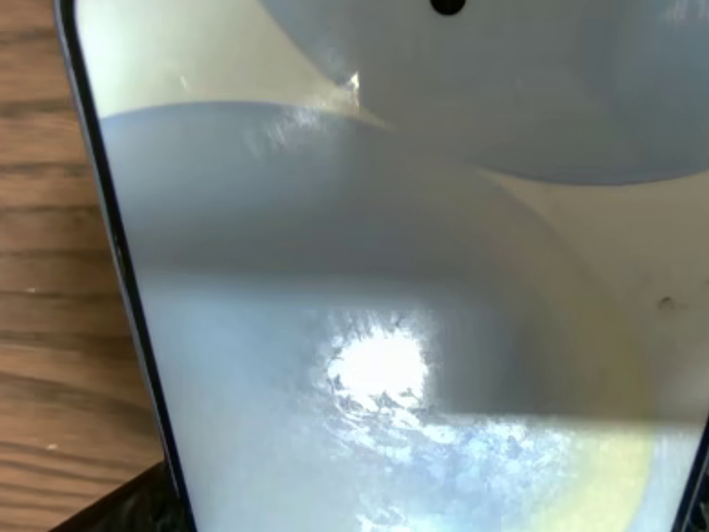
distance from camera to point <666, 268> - 62 mm
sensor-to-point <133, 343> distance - 93 mm
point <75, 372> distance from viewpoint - 97 mm
